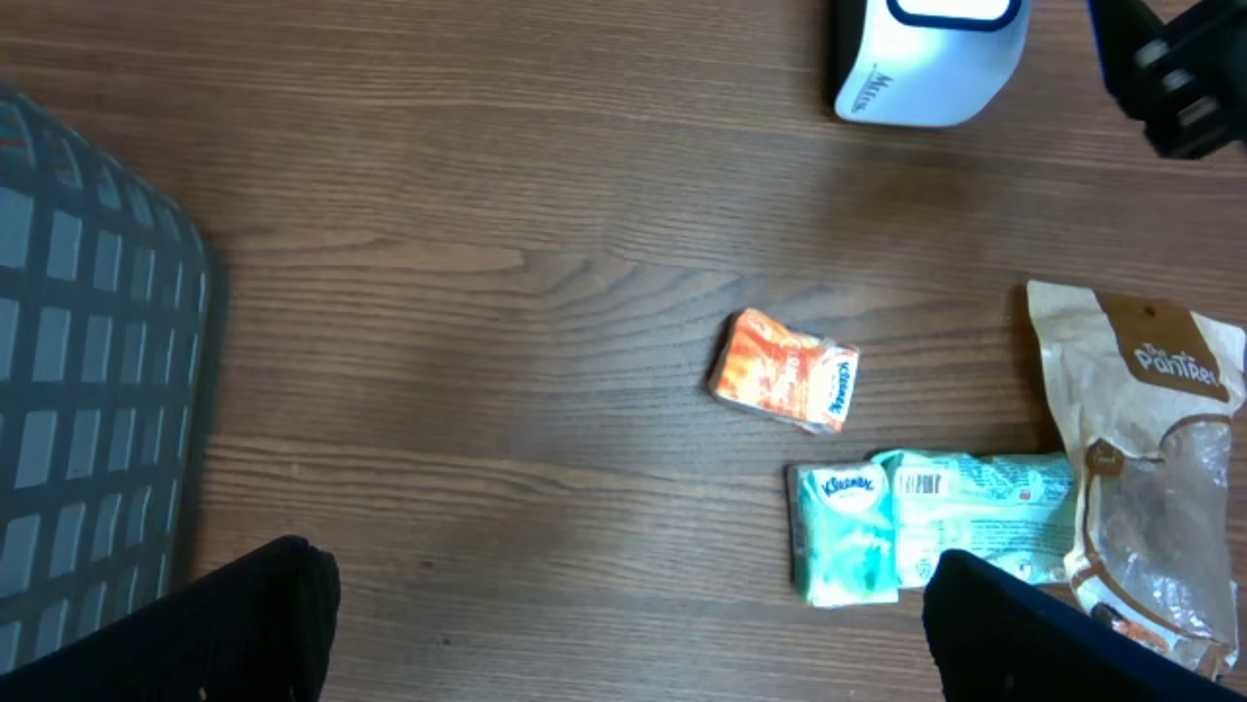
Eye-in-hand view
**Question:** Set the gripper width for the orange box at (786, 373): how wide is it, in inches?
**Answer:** 1.9

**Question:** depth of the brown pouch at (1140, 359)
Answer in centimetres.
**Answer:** 35.6

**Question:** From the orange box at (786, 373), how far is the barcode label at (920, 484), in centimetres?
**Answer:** 10.0

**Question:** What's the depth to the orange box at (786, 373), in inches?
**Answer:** 13.8

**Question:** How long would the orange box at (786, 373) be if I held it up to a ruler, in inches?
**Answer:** 2.9

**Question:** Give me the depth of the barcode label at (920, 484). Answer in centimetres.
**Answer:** 35.5

